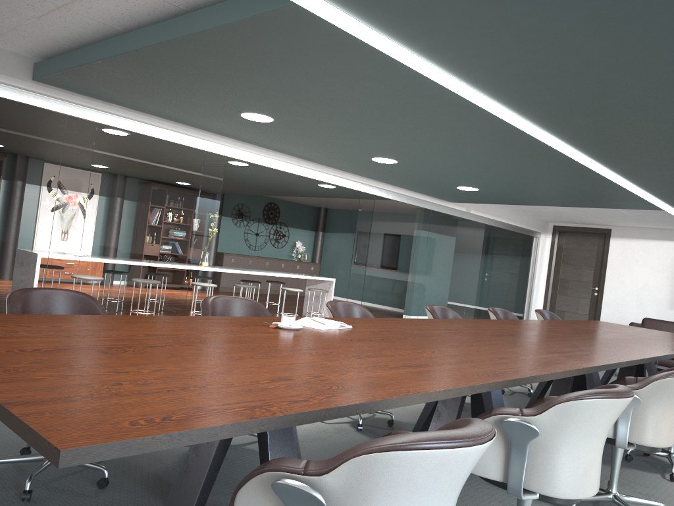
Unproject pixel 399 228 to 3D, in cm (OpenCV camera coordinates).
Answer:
(83, -32, 772)

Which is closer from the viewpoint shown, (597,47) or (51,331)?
(51,331)

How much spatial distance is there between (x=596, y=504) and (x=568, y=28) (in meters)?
2.27

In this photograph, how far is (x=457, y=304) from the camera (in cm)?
898

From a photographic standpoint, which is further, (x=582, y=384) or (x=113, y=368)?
(x=582, y=384)

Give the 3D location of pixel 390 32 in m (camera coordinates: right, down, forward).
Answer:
(0.23, -0.93, 2.47)

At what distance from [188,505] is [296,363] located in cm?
58

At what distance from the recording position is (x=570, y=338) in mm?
4016

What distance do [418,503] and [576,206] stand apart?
667cm

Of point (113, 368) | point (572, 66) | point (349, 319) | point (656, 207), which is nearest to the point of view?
point (113, 368)

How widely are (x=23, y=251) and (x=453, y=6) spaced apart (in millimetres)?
3627

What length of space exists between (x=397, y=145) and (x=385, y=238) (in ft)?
9.11

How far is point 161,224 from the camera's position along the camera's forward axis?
16.9ft

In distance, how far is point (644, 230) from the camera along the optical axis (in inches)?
388

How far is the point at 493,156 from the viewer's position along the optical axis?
475cm

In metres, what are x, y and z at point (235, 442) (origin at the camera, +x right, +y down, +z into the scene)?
(-0.55, 1.02, 3.16)

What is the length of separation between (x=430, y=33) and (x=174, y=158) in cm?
331

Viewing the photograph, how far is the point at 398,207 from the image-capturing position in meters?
7.65

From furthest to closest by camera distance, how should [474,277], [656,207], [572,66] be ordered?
[474,277]
[656,207]
[572,66]

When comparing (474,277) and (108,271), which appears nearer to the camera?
(108,271)

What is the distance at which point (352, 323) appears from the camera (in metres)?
3.27

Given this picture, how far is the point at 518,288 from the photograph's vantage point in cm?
1049

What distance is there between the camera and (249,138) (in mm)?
5328
